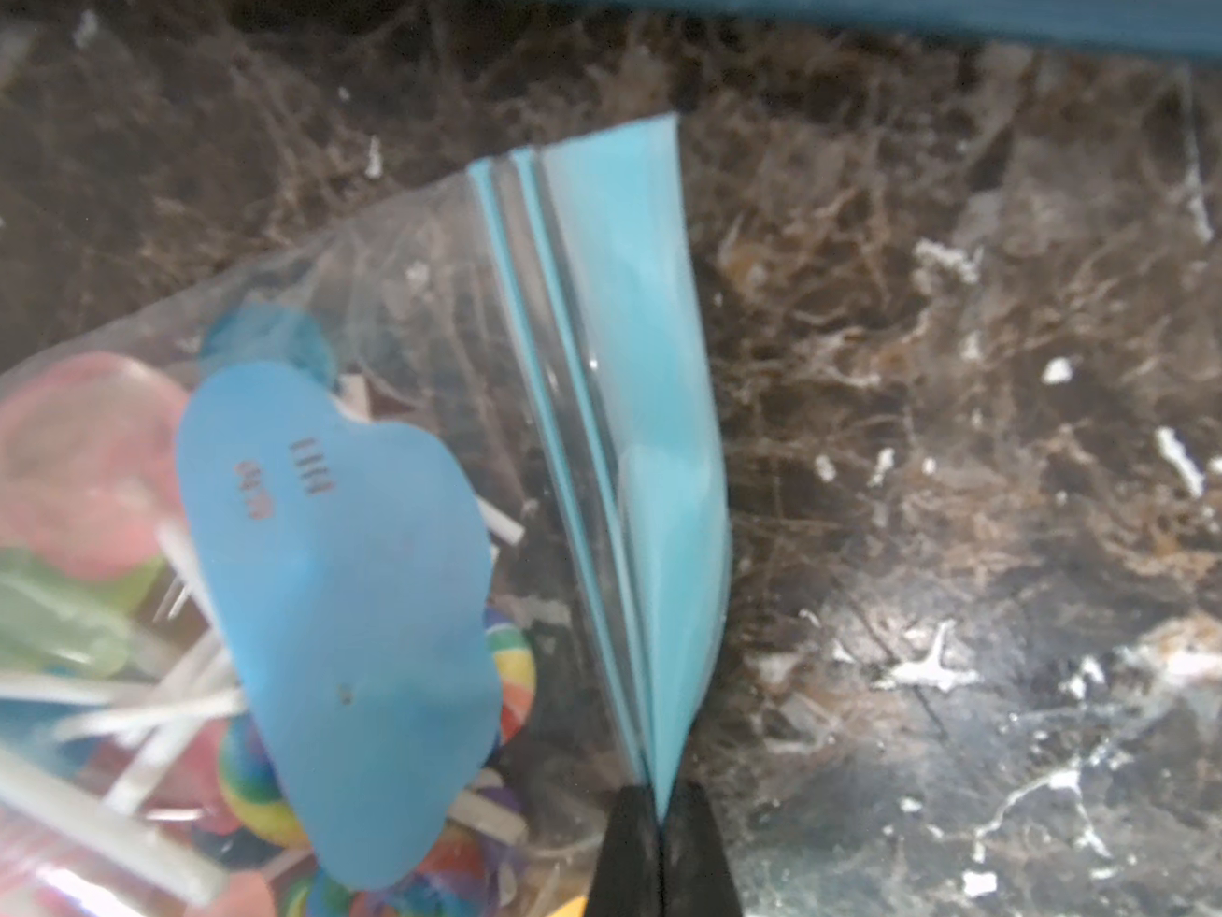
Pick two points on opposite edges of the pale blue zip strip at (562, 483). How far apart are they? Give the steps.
True span ≈ 8.3 cm
Edges: (477, 161), (642, 780)
Span in the image = √((642 − 477)² + (780 − 161)²) = 641 px
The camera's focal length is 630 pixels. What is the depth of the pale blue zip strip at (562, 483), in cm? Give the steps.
Distance from the camera = focal length × true span / span in the image = 630 × 8.3 / 641 = 8.2 cm
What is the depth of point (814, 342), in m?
0.080
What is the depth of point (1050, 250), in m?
0.077
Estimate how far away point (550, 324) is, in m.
0.081
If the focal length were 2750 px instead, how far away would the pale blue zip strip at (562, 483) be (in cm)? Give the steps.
Distance from the camera = focal length × true span / span in the image = 2750 × 8.3 / 641 = 35.6 cm
